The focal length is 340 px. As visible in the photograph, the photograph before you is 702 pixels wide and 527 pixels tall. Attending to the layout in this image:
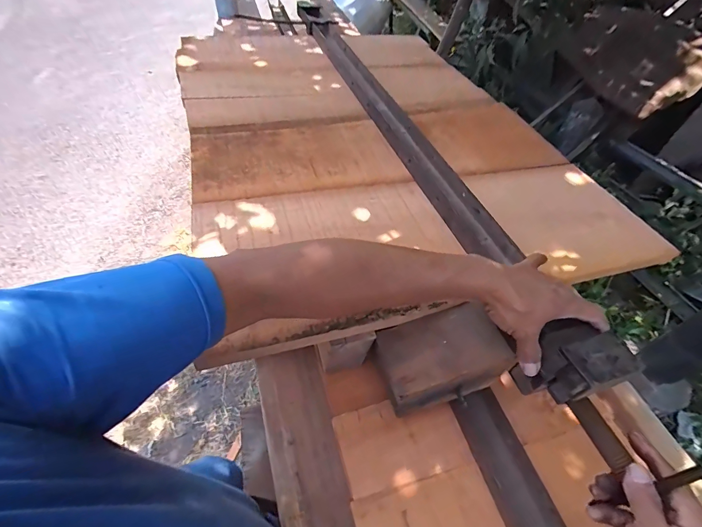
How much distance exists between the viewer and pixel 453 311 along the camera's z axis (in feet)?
1.364

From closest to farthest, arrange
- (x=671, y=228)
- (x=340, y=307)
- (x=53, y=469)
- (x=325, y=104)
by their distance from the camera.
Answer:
1. (x=53, y=469)
2. (x=340, y=307)
3. (x=325, y=104)
4. (x=671, y=228)

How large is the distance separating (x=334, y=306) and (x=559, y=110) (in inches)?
103.60

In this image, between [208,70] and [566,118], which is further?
[566,118]

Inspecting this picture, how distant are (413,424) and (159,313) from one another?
36.6 cm

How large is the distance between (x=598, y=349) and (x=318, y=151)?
49.3 cm

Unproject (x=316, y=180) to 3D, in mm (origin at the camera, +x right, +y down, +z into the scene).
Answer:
(-55, -133, 543)

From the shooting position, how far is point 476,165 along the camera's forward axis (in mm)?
653

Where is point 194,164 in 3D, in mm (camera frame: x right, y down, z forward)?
(-254, -161, 554)

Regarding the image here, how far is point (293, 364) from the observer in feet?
1.687

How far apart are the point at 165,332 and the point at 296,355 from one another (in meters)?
0.301

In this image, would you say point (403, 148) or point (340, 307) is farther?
point (403, 148)

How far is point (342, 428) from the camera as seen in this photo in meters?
0.454

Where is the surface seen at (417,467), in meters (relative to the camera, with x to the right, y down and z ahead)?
(0.084, 0.258, 0.431)

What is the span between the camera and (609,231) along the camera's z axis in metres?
0.538

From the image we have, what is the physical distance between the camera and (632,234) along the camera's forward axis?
20.94 inches

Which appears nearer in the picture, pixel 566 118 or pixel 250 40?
pixel 250 40

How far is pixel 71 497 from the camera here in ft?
0.606

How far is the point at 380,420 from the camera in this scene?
46.6cm

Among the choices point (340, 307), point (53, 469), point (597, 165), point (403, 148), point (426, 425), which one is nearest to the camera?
point (53, 469)

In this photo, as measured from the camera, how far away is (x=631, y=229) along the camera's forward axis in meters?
0.539

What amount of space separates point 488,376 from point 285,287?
0.907 ft

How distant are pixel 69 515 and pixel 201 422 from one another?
144.3 cm
